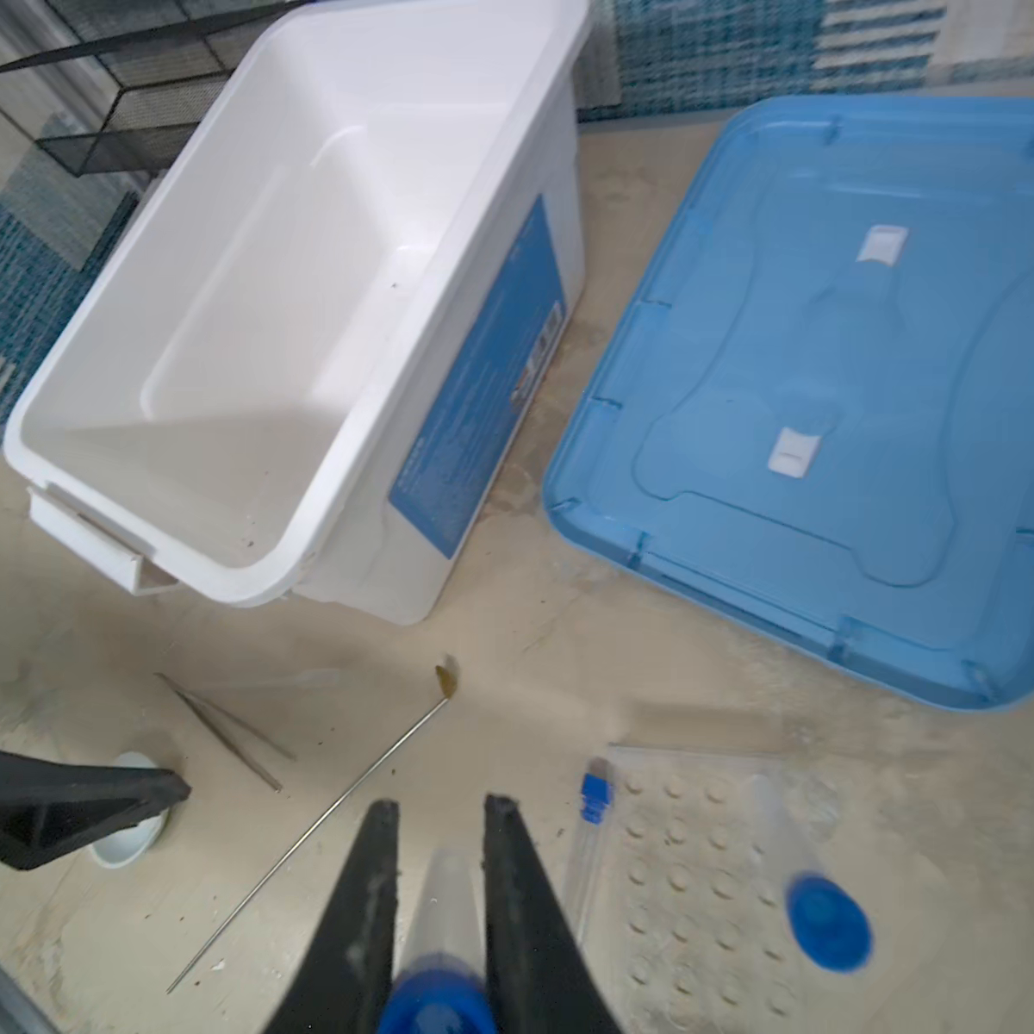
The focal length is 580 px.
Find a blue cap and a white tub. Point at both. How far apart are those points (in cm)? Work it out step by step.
Blue cap: pixel (826, 917), depth ≈ 13.4 cm
White tub: pixel (223, 407), depth ≈ 42.4 cm
Gap across the image ≈ 29.4 cm
Depth gap = 42.4 − 13.4 = 29.0 cm
Total distance = √(gap across the image² + depth gap²) = √(29.4² + 29.0²) = 41.3 cm
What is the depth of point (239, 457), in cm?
44.2
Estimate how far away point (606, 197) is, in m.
0.452
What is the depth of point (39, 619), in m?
0.522
